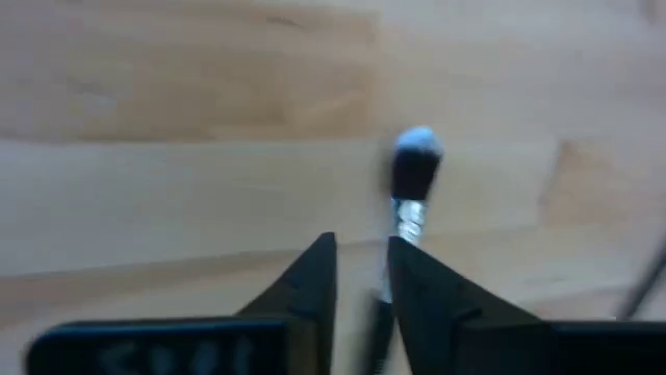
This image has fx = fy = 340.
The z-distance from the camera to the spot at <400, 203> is 14 cm.
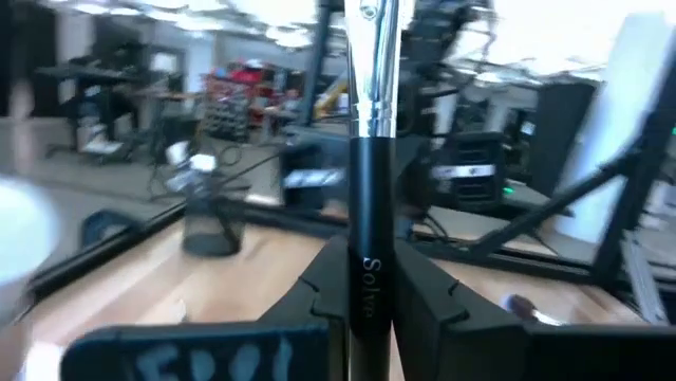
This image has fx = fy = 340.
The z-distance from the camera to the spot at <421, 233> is 61 cm.
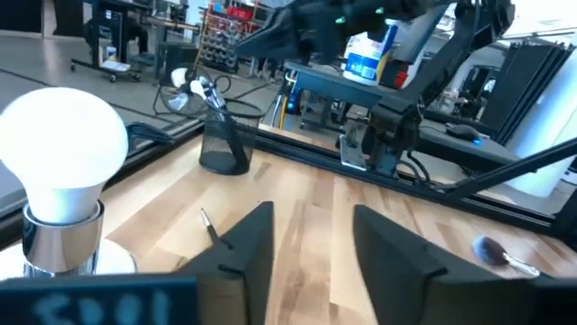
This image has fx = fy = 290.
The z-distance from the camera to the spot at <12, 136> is 14 cm.
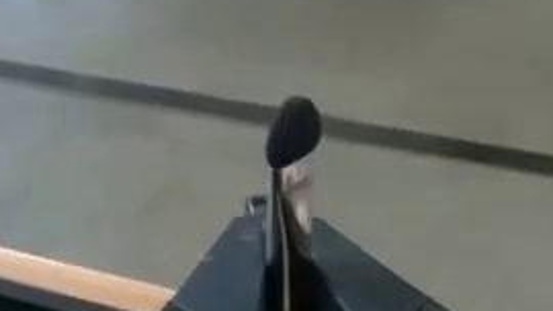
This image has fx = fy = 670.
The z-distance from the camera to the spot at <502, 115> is 169 cm.
